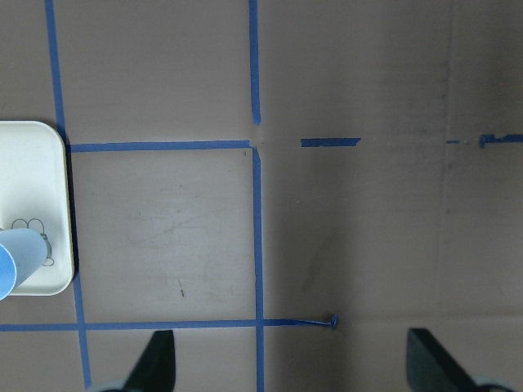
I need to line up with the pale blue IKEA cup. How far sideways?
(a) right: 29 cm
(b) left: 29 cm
(b)
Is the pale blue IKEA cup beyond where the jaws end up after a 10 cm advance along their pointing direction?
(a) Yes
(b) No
(a)
